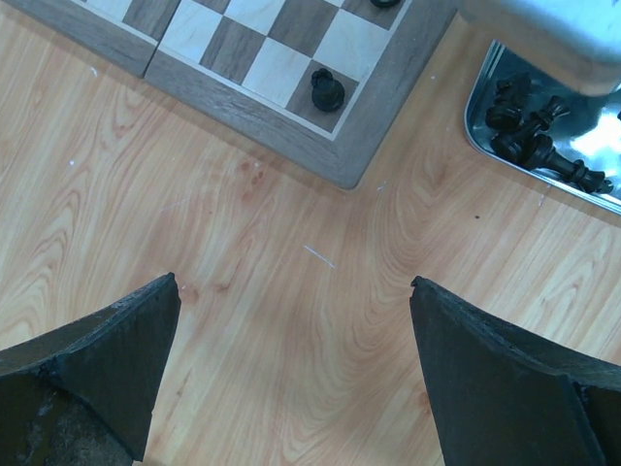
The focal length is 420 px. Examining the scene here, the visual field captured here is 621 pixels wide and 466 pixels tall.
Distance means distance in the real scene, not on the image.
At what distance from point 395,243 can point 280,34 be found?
0.135 metres

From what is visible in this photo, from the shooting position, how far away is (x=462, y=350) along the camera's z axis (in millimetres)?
105

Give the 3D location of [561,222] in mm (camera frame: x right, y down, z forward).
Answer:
(136, -5, 231)

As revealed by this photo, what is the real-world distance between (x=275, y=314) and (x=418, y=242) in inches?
3.82

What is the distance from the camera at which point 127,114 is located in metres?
0.279

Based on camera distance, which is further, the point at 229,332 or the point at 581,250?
the point at 229,332

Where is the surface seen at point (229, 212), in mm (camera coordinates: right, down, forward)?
(-52, -13, 265)

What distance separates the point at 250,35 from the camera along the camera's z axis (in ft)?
0.775

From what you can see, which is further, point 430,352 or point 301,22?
point 301,22

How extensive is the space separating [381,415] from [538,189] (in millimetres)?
156

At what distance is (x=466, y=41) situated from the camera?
9.45 inches

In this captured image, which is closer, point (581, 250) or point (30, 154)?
point (581, 250)

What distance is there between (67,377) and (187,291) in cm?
20.0

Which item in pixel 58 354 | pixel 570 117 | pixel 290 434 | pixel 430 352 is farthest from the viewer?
pixel 290 434

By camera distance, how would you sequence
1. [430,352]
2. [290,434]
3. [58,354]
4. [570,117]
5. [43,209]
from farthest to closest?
1. [43,209]
2. [290,434]
3. [570,117]
4. [430,352]
5. [58,354]

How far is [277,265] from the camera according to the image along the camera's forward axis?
260 mm

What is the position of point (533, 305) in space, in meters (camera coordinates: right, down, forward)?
(0.123, 0.040, 0.233)

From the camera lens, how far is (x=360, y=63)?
22.6 centimetres

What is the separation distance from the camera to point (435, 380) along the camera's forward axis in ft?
0.407

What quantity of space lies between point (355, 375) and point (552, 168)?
0.158 metres

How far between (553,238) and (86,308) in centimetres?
29.6

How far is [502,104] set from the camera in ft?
0.741

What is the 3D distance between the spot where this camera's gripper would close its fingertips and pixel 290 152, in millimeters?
105

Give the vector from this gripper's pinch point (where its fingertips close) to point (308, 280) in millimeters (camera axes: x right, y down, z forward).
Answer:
(4, 10, 107)

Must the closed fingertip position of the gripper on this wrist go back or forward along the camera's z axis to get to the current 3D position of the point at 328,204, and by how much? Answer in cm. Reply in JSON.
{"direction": "forward", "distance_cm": 10.5}

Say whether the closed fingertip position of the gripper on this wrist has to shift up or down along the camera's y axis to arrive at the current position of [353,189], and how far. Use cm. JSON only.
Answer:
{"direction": "up", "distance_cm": 4.4}

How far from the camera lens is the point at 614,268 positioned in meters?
0.226
